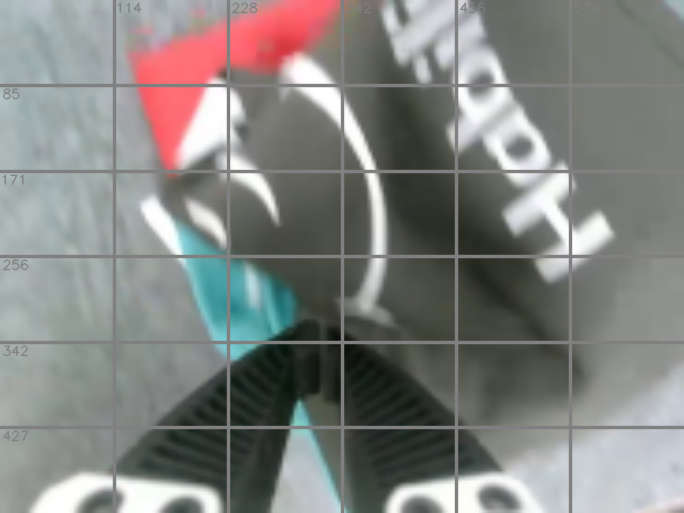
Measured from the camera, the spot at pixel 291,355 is 12cm away.
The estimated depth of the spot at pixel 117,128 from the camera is 18cm.
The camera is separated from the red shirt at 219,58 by 17cm.
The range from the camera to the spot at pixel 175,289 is 20cm.
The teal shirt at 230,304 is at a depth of 17cm.
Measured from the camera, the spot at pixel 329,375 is 12cm away.
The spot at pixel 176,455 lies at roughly 8cm from the camera.
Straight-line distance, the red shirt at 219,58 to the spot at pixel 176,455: 13cm.
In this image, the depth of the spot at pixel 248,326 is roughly 17cm.
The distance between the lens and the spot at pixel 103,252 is 19cm.
